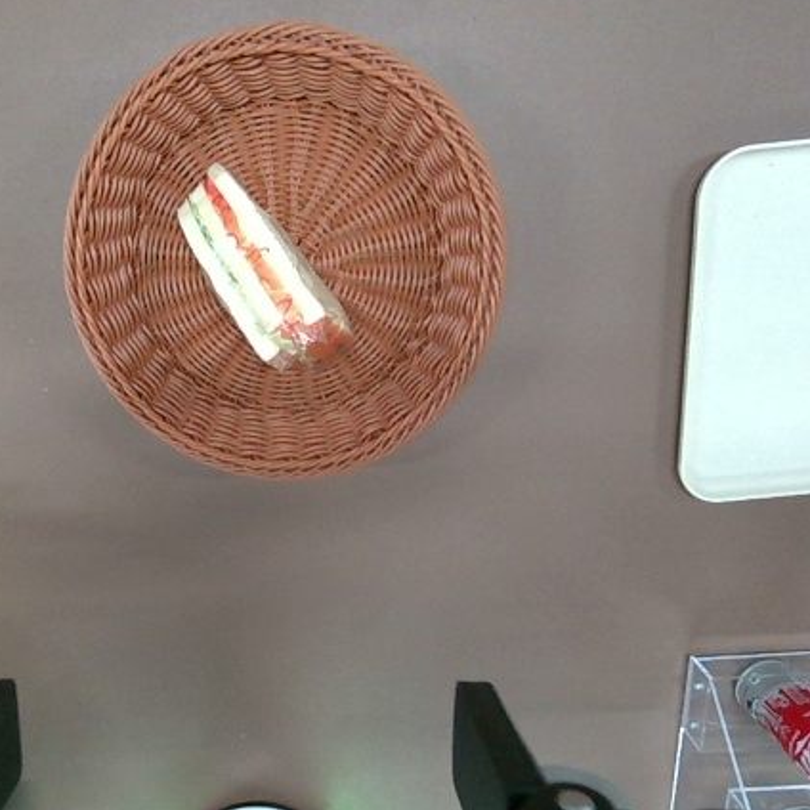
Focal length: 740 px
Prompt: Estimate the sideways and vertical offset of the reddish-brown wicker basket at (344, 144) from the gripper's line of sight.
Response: Right: 2in / up: 8in.

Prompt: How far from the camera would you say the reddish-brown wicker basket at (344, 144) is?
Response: 20in.

